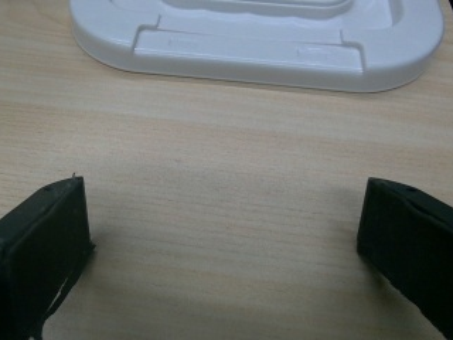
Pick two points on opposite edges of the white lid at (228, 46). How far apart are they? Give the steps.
Real size ≈ 14.8 cm
Edge pixels: (81, 46), (438, 46)
Apparent size = 438 − 81 = 357 px
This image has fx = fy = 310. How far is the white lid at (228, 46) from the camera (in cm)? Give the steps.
Depth = focal length × real size / apparent size = 310 × 14.8 / 357 = 12.9 cm
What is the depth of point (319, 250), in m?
0.10
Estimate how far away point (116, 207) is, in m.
0.10
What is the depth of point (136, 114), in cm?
12.3
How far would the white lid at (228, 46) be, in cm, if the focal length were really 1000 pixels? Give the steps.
Depth = focal length × real size / apparent size = 1000 × 14.8 / 357 = 41.5 cm
